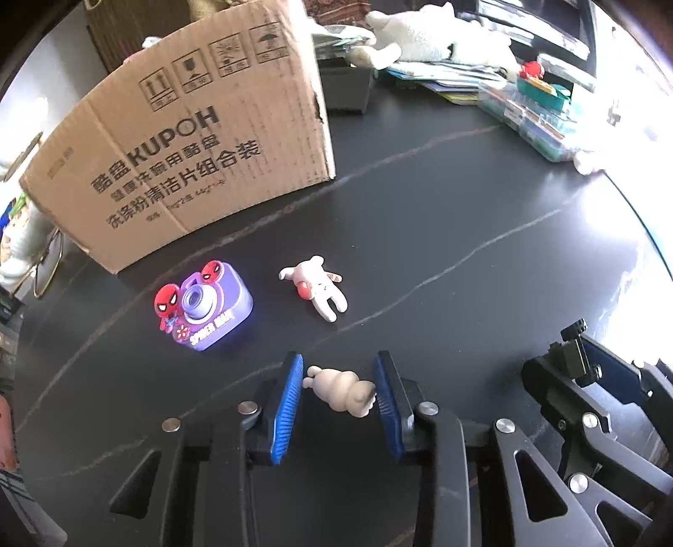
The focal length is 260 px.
Seen from the camera, point (178, 376) lies at a depth of 5.5 inches.
Of point (316, 91) and point (545, 193), nearest the camera position is point (316, 91).
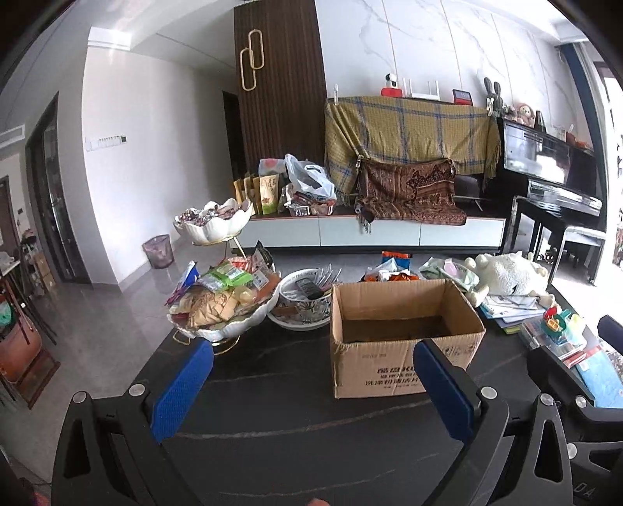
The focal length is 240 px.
Seen from the camera, point (331, 64) lies at a depth of 50.1 inches.
Of point (305, 188) and point (190, 425), nearest the camera position is point (190, 425).
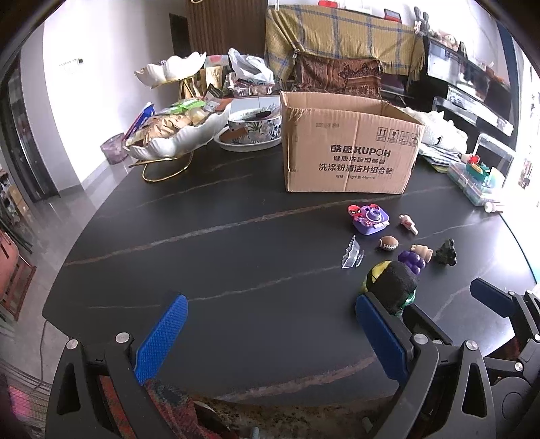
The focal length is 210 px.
Seen from the camera, point (381, 384) lies at a depth of 5.9 inches.
Of point (393, 90) and point (393, 291), nearest the camera position is point (393, 291).
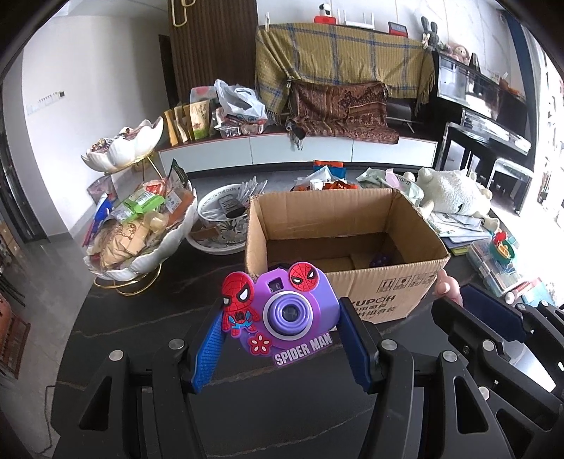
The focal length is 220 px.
Seen from the camera, point (287, 193) lies at a depth of 11.9 inches.
Of point (307, 325) and point (417, 318), nearest the camera position is point (307, 325).
